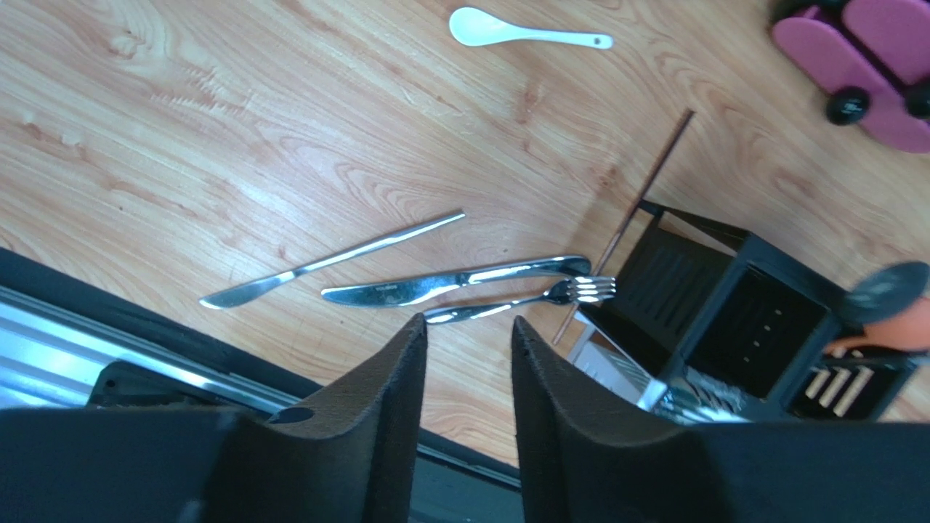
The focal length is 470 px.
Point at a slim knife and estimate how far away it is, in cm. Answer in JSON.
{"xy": [328, 261], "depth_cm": 37.2}
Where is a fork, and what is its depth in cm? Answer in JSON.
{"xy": [514, 304], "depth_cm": 40.9}
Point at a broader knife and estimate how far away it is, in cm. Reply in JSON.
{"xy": [453, 280], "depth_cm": 39.2}
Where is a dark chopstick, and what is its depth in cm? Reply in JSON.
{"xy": [629, 215], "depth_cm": 40.4}
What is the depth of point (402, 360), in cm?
10.3
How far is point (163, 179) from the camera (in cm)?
33.7
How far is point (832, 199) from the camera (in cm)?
43.7
